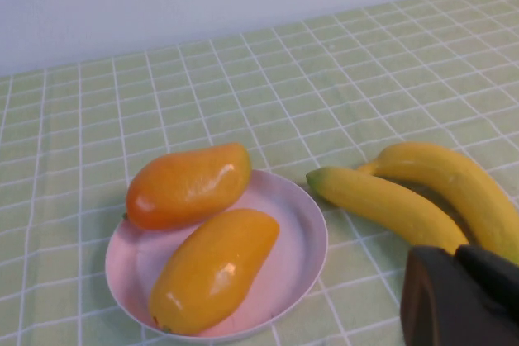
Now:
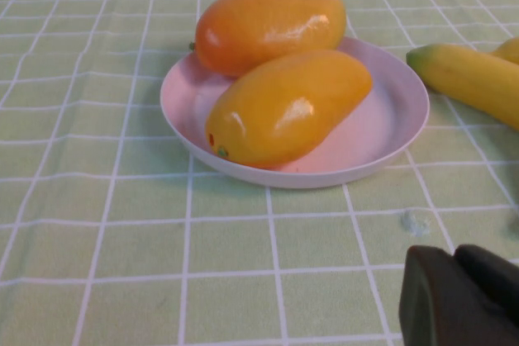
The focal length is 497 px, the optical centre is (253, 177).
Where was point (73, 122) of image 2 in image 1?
[34, 308]
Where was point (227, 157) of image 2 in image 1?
[171, 331]
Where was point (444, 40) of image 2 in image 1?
[336, 145]
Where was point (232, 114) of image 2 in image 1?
[169, 295]
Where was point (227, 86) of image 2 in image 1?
[162, 236]
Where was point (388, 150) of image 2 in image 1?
[302, 281]
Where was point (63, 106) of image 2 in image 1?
[22, 292]
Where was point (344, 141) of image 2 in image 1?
[266, 277]
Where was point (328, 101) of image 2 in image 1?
[244, 263]
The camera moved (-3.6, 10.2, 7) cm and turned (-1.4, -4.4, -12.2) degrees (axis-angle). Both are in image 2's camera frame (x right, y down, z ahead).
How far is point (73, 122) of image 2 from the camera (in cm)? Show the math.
Same point in image 1: (34, 308)
Lens distortion: small
Corrected for the turn = (34, 308) rotated by (1.4, 4.4, 12.2) degrees = (59, 248)
Shift in y = 248 - 122 = 126 px
Pixels from centre = 248 - 177 = 71 px
Depth = (focal length * move down - pixels from centre * move ahead) / shift = (497 * 10.2 - 71 * 7) / 126 = (5069.4 - 497) / 126 = 4572.4 / 126 = 36.3 cm
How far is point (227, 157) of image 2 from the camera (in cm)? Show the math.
Same point in image 1: (171, 331)
Lens distortion: small
Corrected for the turn = (171, 331) rotated by (1.4, 4.4, 12.2) degrees = (181, 300)
Shift in y = 300 - 157 = 143 px
Pixels from centre = 300 - 177 = 123 px
Depth = (focal length * move down - pixels from centre * move ahead) / shift = (497 * 10.2 - 123 * 7) / 143 = (5069.4 - 861) / 143 = 4208.4 / 143 = 29.4 cm
